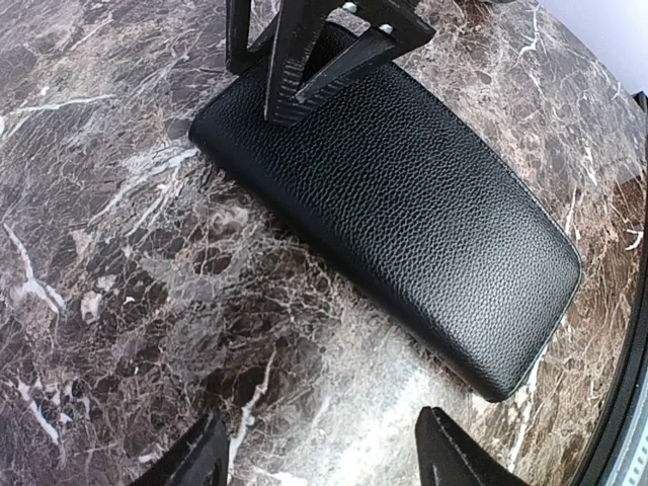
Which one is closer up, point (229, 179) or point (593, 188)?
Point (229, 179).
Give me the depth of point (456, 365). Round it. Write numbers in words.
Sixteen centimetres.
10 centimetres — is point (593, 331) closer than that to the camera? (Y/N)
N.
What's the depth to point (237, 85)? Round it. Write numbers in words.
Sixteen centimetres.
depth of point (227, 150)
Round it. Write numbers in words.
Sixteen centimetres.
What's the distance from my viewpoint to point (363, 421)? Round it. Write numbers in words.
Sixteen centimetres.
